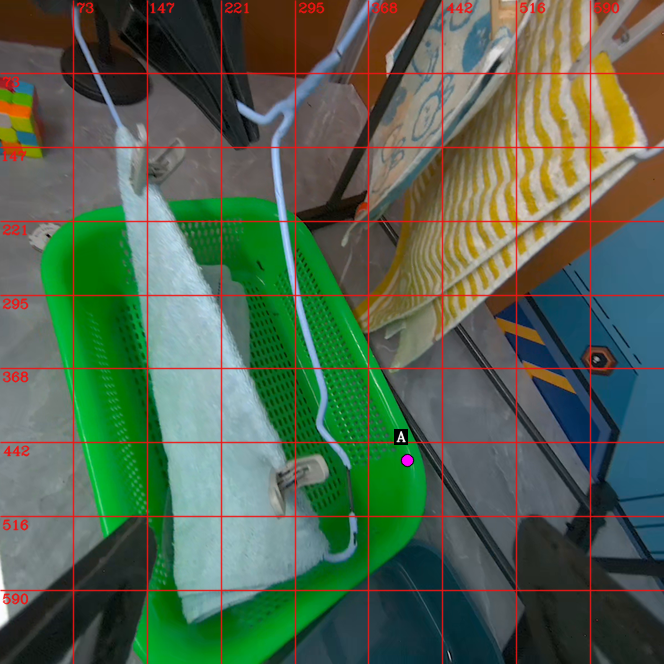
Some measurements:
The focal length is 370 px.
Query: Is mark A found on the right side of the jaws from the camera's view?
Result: yes
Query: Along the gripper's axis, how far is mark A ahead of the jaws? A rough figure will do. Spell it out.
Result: twenty-one centimetres
